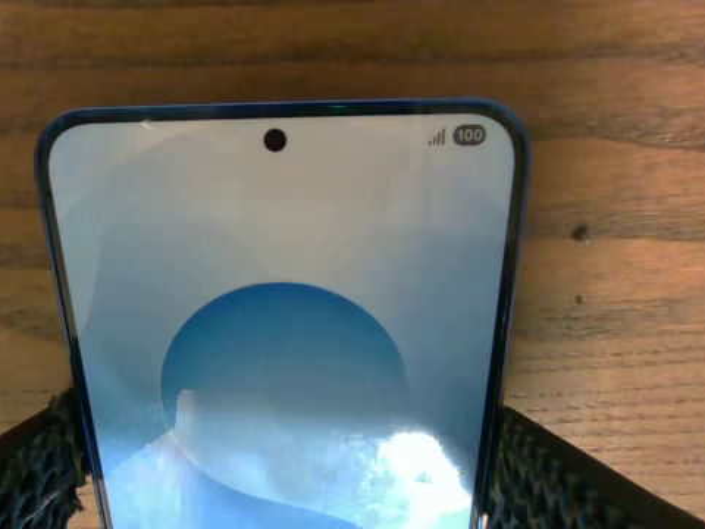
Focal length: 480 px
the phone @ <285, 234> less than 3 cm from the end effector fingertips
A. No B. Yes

A.

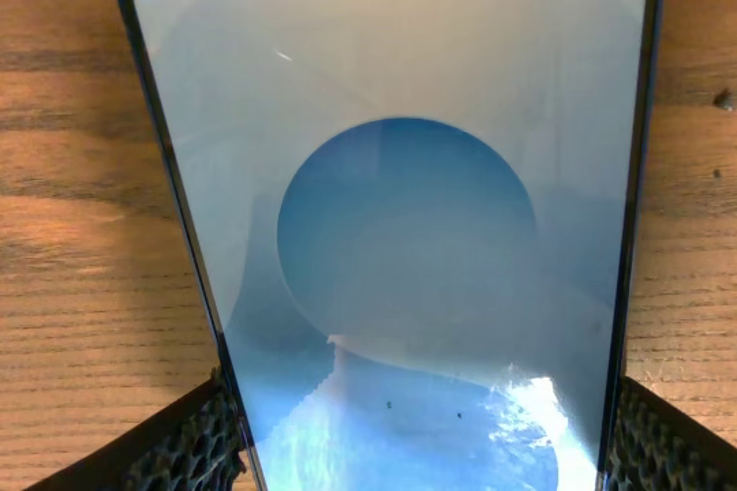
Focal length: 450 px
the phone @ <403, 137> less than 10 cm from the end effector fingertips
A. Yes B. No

A.

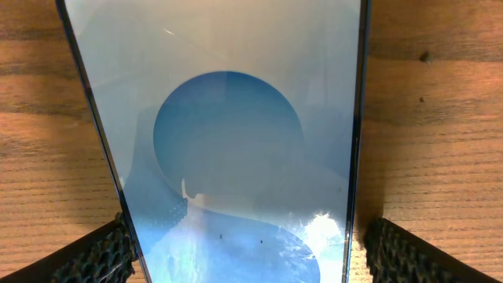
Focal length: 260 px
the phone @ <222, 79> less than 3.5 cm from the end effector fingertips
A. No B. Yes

A.

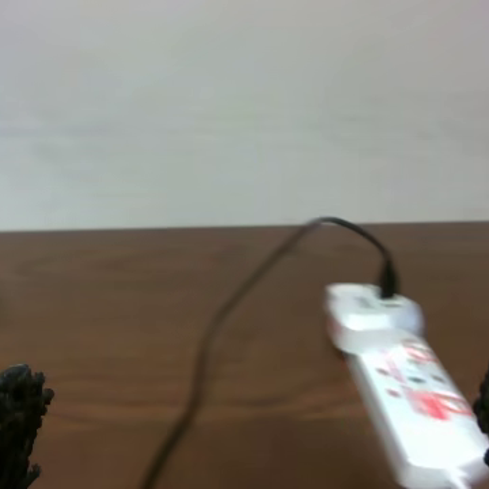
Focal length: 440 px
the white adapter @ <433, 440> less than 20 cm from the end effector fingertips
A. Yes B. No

B.

